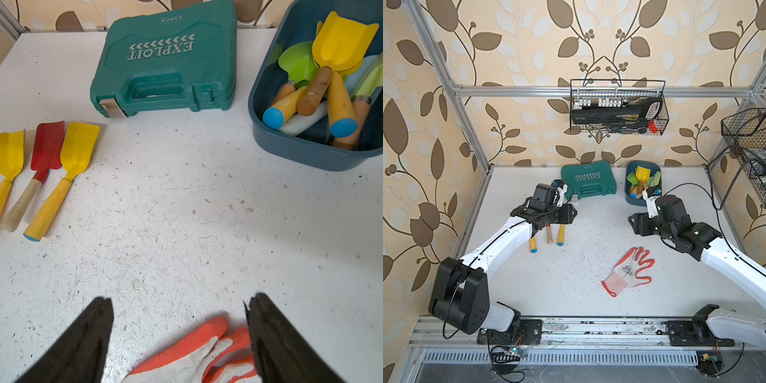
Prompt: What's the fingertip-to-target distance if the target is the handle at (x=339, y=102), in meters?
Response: 0.288 m

